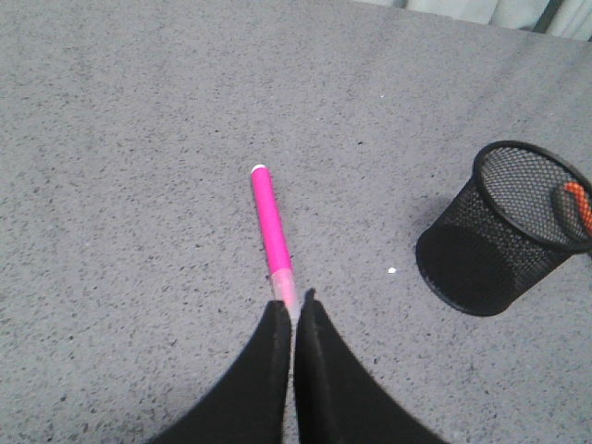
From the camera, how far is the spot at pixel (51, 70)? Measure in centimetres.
Close to 39 cm.
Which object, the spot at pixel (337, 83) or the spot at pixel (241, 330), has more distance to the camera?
the spot at pixel (337, 83)
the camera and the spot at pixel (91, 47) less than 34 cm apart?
no
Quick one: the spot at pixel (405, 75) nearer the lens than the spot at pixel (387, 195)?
no
